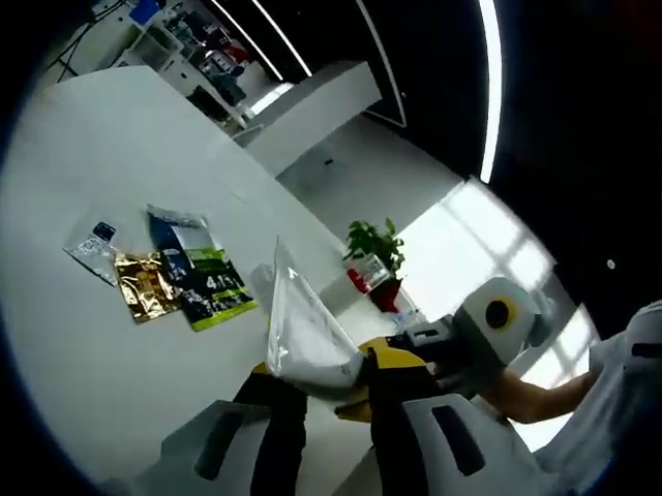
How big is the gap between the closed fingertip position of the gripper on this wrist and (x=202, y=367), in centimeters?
12.3

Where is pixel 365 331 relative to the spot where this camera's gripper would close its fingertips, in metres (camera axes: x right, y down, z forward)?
(0.098, 0.208, 0.509)

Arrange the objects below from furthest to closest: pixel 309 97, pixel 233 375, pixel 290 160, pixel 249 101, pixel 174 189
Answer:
pixel 249 101
pixel 290 160
pixel 309 97
pixel 174 189
pixel 233 375

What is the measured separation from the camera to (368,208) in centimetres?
297.3

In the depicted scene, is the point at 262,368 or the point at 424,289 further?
the point at 424,289

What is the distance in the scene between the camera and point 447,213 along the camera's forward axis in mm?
2551

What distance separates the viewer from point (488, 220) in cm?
229.6

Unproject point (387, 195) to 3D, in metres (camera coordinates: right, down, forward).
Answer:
(0.736, -0.722, 2.924)

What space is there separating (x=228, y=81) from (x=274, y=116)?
1.15m

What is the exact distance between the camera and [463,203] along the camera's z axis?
2.50 metres

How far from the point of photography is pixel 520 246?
6.614 feet

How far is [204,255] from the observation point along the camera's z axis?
0.795 feet

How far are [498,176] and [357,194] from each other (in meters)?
2.08

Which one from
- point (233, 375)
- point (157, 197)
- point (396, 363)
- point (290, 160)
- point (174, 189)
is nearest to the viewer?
point (396, 363)

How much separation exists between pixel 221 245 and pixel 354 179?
311.1 cm

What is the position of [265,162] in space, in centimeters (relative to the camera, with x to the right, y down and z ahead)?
(-98.4, -120.4, 282.3)

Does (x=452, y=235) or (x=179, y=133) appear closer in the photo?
(x=179, y=133)

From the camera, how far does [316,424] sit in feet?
0.62

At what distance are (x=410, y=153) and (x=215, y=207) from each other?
3.30 m

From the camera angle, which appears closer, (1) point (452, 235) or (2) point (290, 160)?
(1) point (452, 235)

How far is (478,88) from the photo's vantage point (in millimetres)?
1506

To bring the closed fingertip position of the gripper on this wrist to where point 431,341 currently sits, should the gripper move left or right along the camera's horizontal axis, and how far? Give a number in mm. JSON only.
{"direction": "right", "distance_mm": 86}

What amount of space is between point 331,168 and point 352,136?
0.77 metres

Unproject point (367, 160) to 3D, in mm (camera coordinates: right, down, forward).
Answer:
(521, -1367, 3215)

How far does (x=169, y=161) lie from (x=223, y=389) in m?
0.37

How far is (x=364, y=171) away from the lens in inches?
125.15

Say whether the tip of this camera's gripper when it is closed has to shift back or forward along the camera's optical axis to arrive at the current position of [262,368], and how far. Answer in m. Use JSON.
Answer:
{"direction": "back", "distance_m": 0.037}
